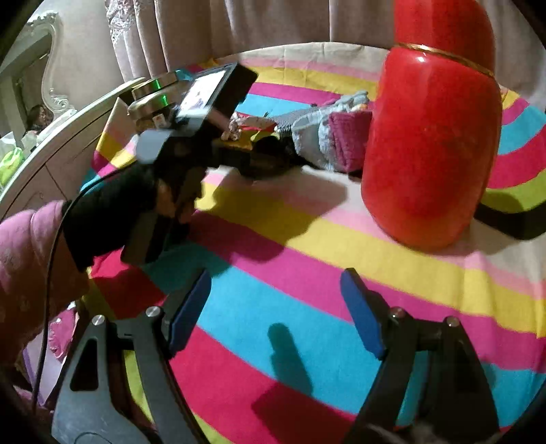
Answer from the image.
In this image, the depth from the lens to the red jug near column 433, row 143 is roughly 10.9 centimetres.
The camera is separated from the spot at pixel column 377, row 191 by 17.9 centimetres.
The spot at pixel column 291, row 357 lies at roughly 12.9 centimetres from the camera.
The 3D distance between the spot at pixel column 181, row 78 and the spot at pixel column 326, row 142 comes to 50.2 centimetres.
